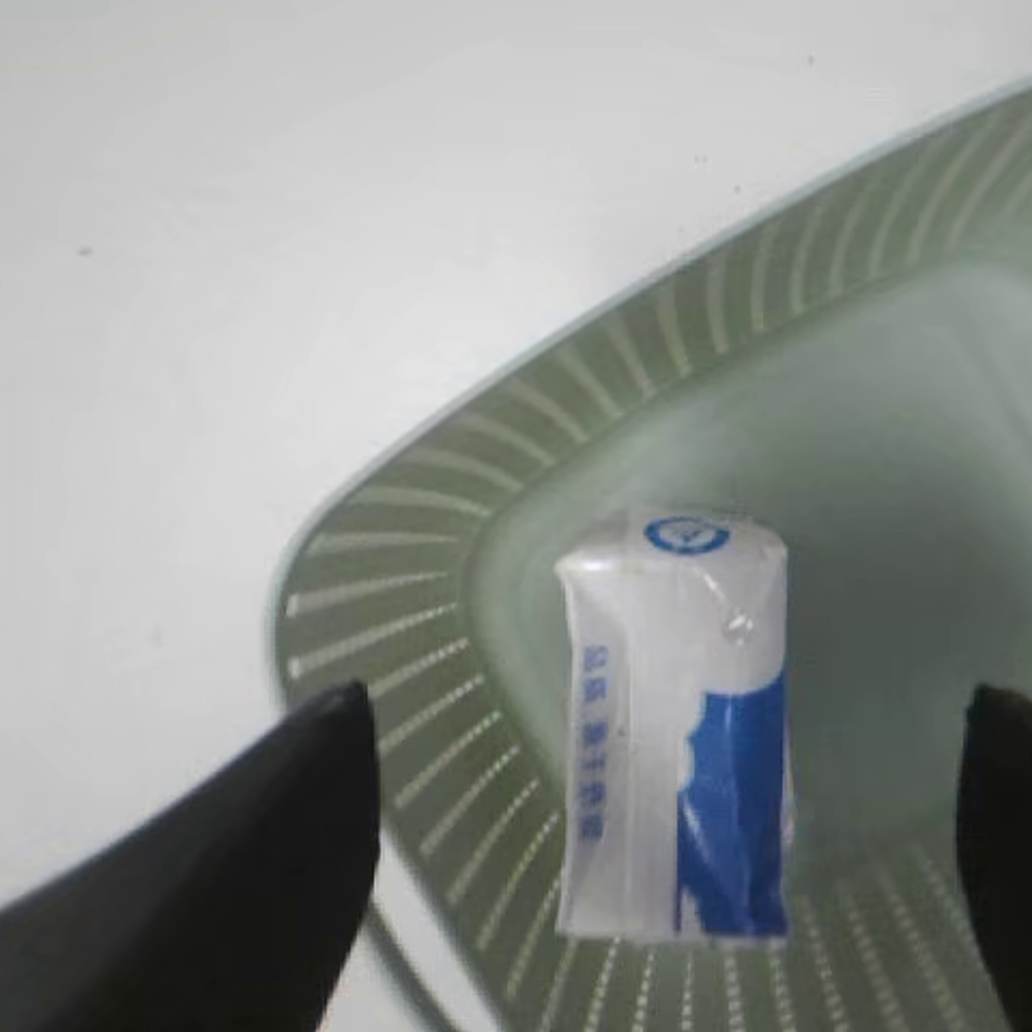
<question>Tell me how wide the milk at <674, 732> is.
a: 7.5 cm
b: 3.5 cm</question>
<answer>b: 3.5 cm</answer>
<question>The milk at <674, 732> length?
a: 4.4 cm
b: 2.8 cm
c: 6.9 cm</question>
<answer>c: 6.9 cm</answer>
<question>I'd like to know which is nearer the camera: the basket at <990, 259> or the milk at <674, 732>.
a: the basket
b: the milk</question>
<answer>b: the milk</answer>
